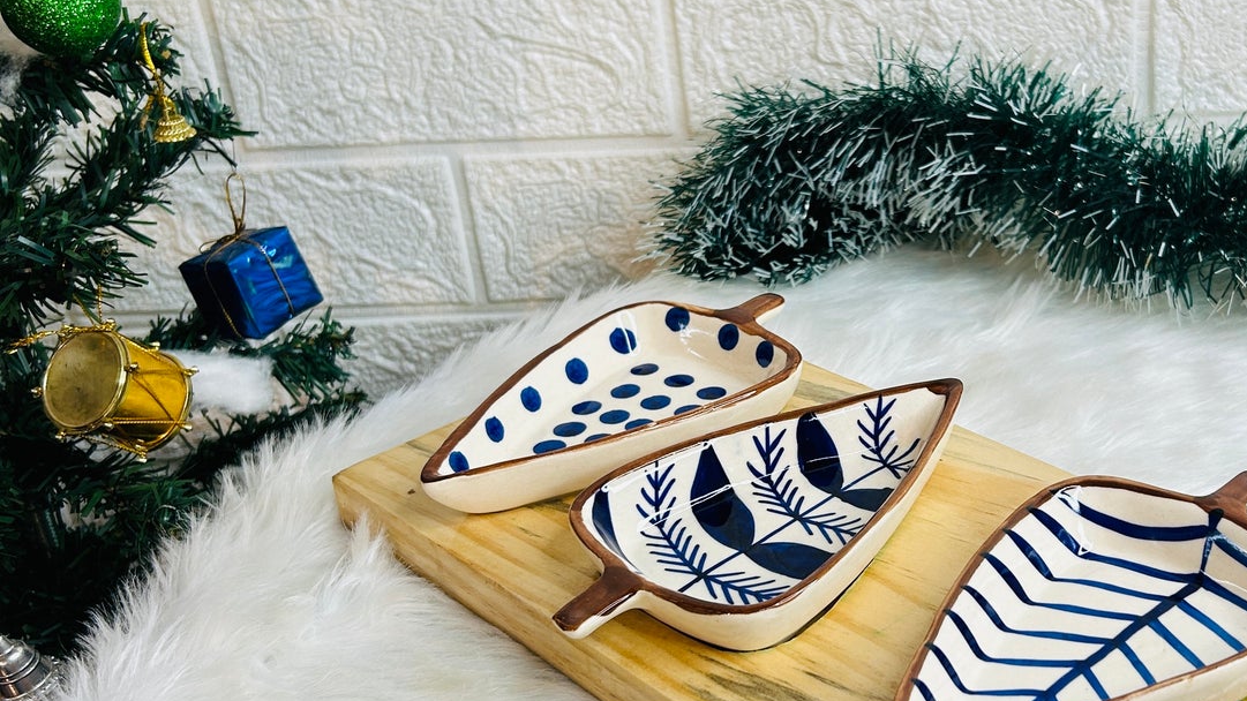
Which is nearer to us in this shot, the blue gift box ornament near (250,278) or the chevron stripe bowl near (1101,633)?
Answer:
the chevron stripe bowl
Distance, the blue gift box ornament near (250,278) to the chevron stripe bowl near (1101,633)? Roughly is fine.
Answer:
roughly 0.33 m
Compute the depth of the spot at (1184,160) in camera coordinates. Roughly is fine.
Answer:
roughly 0.75 m
